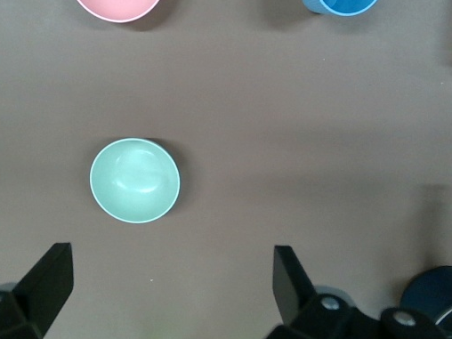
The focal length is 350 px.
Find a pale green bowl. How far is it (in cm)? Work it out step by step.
Pixel: (134, 175)
Opposite edges: (103, 149), (166, 212)
Size in pixels = sqrt((166 - 103)^2 + (212 - 149)^2) = 89 px
Physical size ≈ 13.8 cm
Distance from the camera = focal length * physical size / size in pixels = 350 * 13.8 / 89 = 54.3 cm
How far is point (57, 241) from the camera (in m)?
0.60
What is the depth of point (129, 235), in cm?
59.4
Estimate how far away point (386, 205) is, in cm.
57.2
